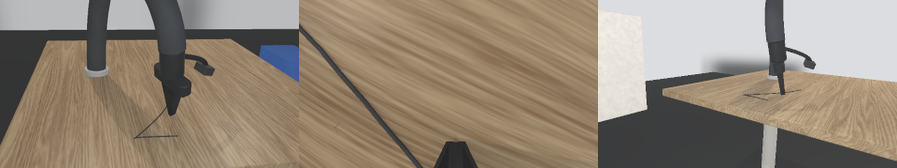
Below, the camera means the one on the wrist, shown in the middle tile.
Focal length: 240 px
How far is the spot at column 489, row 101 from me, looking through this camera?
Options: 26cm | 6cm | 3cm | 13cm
13cm
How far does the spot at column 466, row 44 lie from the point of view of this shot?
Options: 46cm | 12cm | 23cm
12cm
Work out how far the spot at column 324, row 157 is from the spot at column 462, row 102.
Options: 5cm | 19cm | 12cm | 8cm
12cm
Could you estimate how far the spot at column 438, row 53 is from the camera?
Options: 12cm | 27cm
12cm
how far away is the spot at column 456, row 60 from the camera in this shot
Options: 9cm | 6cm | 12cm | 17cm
12cm
